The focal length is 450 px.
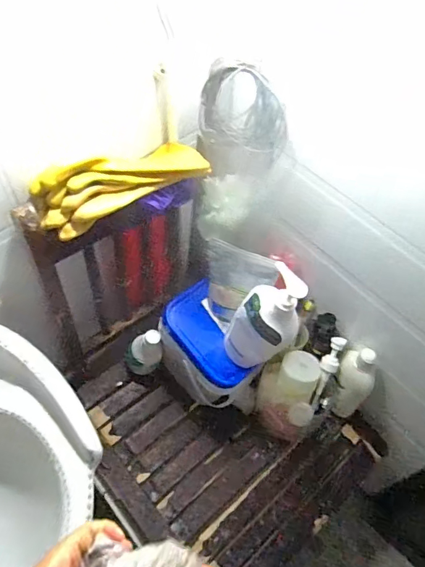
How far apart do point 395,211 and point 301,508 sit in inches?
23.74

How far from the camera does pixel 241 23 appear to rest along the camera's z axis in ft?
2.084

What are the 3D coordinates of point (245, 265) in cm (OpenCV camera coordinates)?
(5.7, -3.0, 77.5)

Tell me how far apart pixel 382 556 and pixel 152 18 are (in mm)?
1274

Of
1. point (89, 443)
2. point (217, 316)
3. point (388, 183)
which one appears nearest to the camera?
point (89, 443)

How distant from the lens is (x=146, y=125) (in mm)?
713

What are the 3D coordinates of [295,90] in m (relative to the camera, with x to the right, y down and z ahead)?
(0.129, -0.300, 0.701)

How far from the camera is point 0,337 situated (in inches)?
25.33

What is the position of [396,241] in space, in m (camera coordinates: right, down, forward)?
(0.306, -0.069, 0.751)

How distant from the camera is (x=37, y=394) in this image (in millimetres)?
624

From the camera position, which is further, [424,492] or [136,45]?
[424,492]

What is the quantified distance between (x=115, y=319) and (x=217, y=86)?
1.532 feet

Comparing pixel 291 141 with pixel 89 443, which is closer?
pixel 89 443

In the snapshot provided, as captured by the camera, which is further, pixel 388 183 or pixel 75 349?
pixel 75 349

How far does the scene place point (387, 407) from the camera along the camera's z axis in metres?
0.953

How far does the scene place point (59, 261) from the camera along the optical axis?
0.678 metres

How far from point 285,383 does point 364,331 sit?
19.3 centimetres

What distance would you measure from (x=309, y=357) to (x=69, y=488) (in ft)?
1.768

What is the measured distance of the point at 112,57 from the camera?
62.7 cm

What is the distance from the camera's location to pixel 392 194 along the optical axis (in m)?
0.723

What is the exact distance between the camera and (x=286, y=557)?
0.865 meters

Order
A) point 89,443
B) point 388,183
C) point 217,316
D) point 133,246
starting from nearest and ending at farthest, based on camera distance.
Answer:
point 89,443 < point 388,183 < point 133,246 < point 217,316

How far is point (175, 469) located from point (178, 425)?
0.085 m
